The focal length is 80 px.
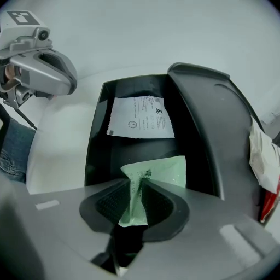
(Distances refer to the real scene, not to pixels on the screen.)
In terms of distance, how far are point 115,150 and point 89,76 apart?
333mm

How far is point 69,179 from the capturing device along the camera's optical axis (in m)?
0.132

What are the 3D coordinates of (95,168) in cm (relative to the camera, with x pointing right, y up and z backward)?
(-5.3, -3.4, -8.9)

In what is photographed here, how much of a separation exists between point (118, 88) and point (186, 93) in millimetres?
107

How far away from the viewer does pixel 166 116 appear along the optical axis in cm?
13.2

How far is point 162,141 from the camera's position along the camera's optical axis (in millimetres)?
124

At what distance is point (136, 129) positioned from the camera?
123mm

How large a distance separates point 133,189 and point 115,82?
16.4cm

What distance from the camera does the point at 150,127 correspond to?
0.408ft

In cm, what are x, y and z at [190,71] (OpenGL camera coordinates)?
(7.9, 10.6, -9.3)

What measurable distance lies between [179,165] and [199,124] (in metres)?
0.059

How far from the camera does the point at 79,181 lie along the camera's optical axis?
13.0cm

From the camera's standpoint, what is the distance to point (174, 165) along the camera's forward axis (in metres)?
0.101

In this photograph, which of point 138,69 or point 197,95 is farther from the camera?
point 138,69

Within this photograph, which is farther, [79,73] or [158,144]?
[79,73]

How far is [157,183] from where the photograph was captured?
0.090 meters

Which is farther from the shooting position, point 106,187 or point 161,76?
point 161,76
